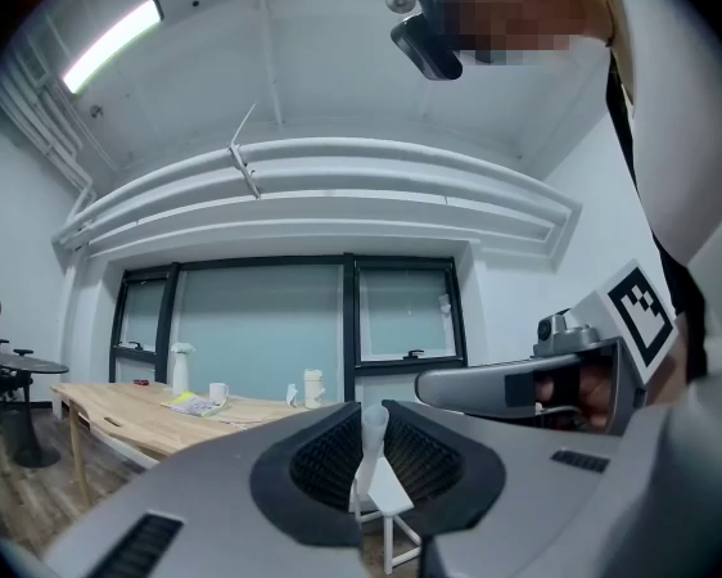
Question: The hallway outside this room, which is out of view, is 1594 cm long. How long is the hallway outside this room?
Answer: The hallway outside this room is 1594 cm long.

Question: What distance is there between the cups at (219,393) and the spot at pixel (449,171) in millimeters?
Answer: 1825 mm

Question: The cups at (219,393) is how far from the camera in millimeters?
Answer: 750 mm

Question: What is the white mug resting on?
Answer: The white mug is on the wooden table.

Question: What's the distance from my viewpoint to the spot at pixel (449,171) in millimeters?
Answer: 1091 mm

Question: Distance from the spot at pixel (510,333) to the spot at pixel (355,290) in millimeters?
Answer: 1186 mm

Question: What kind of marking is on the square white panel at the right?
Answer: It has a black-and-white square marker pattern.

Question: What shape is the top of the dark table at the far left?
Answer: The top of the dark table looks round.

